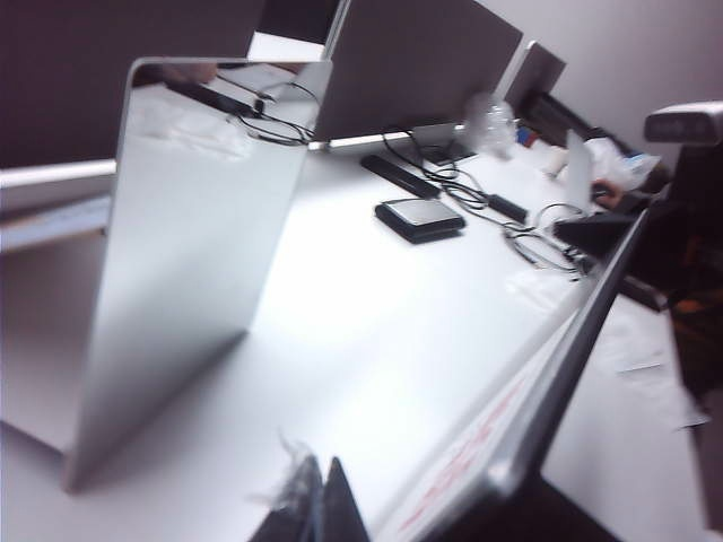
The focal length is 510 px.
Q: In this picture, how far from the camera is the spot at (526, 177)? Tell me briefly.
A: It's 54.7in away.
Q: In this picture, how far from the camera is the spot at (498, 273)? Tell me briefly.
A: It's 30.6in away.
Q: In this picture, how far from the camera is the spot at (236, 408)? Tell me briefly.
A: It's 14.5in away.
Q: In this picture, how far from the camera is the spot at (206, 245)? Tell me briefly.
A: It's 11.5in away.
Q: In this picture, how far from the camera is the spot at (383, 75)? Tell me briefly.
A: It's 38.6in away.
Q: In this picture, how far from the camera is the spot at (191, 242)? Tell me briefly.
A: It's 10.8in away.
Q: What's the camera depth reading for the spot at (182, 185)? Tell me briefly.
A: Depth: 9.4in.
